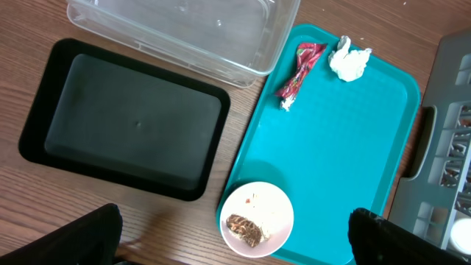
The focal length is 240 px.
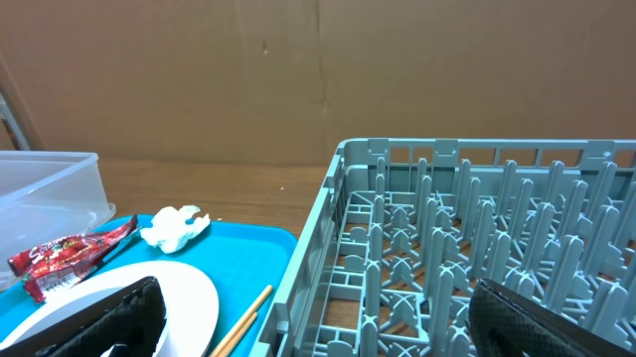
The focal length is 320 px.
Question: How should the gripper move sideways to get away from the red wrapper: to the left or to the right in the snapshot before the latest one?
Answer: Left.

